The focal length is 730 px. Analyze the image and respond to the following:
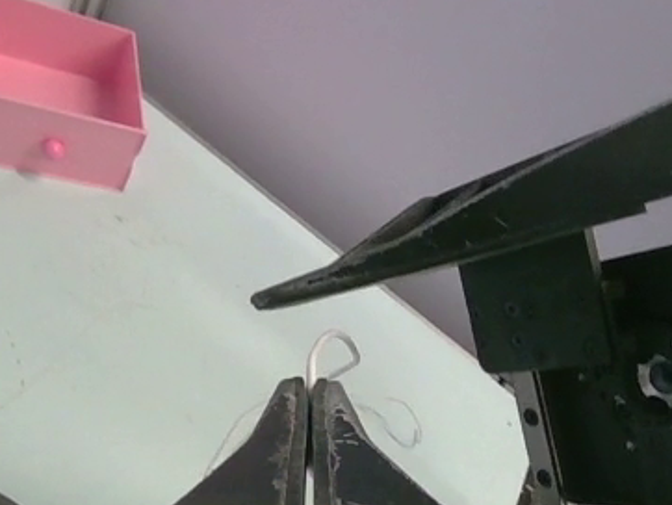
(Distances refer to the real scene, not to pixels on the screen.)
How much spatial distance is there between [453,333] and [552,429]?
61.6 cm

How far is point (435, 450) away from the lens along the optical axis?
2.250ft

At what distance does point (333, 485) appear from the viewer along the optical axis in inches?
3.51

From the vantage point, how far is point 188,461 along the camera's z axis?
54.3 cm

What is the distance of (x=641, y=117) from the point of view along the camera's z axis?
17.5 centimetres

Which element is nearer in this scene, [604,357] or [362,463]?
[362,463]

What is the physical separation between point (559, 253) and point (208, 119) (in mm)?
726

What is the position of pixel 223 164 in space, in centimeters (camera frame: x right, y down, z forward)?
(-12.6, -9.8, 82.0)

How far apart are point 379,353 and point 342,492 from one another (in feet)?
2.15

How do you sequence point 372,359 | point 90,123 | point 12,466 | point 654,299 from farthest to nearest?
point 372,359
point 90,123
point 12,466
point 654,299

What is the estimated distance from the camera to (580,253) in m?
0.20

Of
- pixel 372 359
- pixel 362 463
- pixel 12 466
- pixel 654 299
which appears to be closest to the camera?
pixel 362 463

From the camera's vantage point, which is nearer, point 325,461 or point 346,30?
point 325,461

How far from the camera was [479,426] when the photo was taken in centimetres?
74.1

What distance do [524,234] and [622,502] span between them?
0.09m

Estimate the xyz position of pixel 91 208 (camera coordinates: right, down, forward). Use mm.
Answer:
(-226, -40, 671)

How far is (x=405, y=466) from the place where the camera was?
0.65 m

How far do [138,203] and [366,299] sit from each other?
25.8cm

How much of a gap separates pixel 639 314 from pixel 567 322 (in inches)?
0.78

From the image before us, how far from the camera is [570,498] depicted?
22.4cm

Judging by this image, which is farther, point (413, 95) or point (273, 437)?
point (413, 95)

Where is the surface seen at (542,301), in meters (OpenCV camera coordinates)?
(0.061, 0.015, 0.216)

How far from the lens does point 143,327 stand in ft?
2.00
